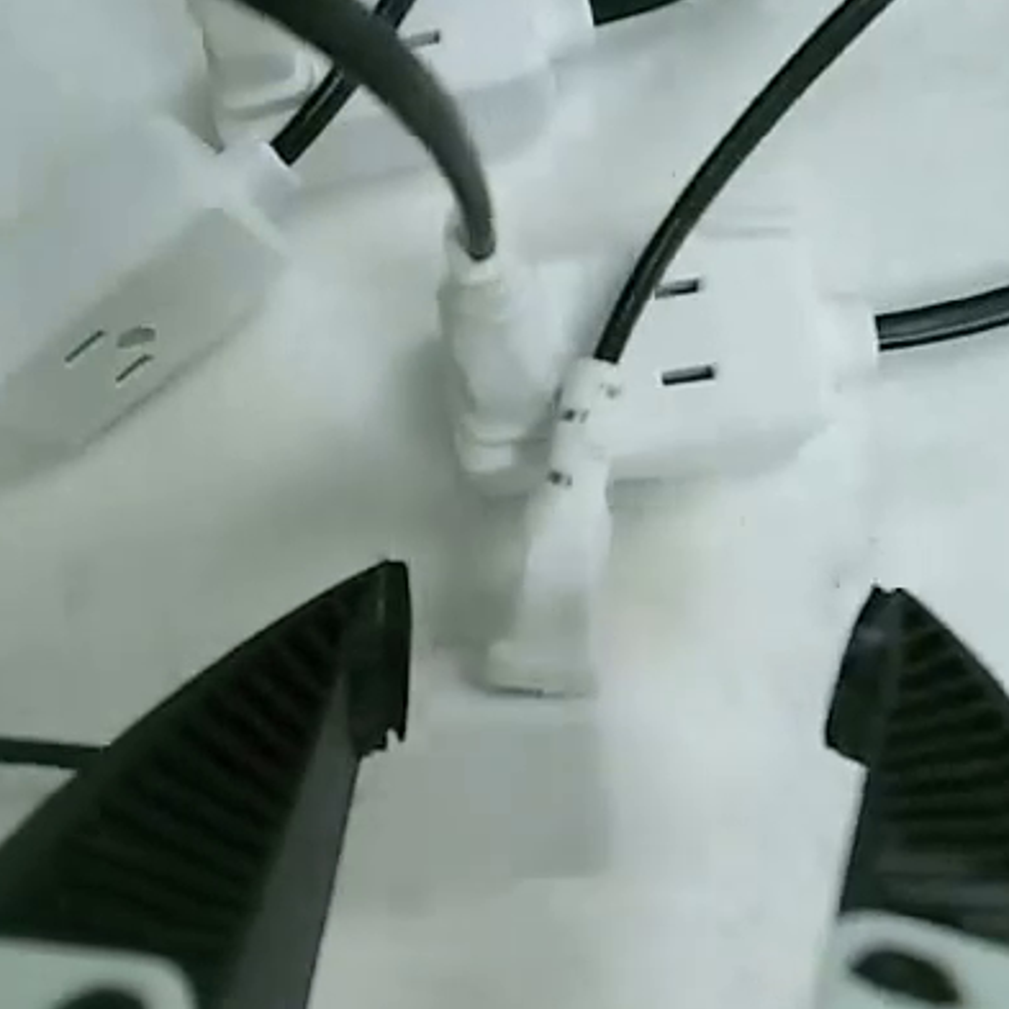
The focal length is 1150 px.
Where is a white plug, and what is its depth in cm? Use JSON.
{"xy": [62, 317], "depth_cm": 14.9}
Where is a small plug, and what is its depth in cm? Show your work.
Position in the image: (548, 655)
Edges: (539, 695), (580, 364)
Size in the image = sqrt((580 - 539)^2 + (695 - 364)^2) = 334 px
True size: about 4.5 cm
Depth = focal length * true size / size in the image = 1150 * 4.5 / 334 = 15.5 cm
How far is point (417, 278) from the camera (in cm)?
17.6
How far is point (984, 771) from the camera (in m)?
0.10
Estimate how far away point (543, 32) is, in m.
0.16
